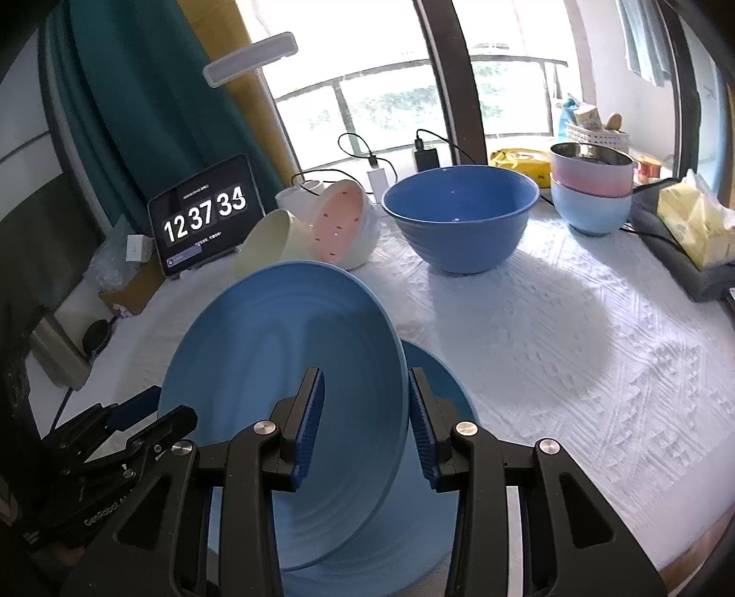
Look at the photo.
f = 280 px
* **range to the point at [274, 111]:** 407 mm
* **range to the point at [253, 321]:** 197 mm
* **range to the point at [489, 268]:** 263 mm
